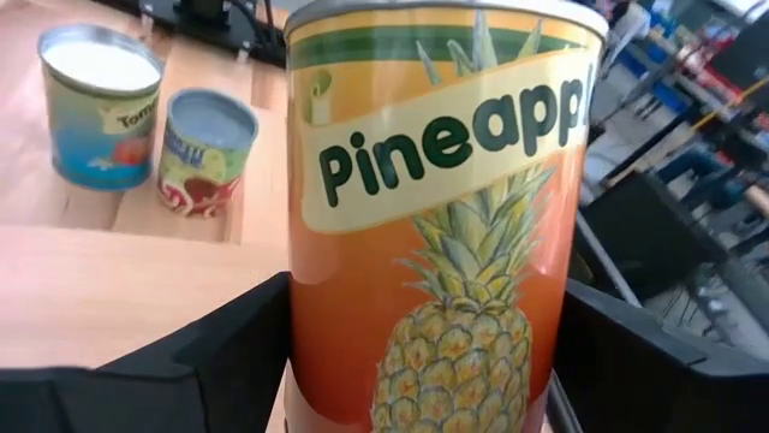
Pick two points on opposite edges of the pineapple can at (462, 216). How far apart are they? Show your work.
True size ≈ 5.7 cm
Edge pixels: (290, 216), (574, 216)
Size in the image = 574 - 290 = 284 px
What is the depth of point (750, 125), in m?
1.970
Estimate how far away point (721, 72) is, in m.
2.113
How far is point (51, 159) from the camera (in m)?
0.296
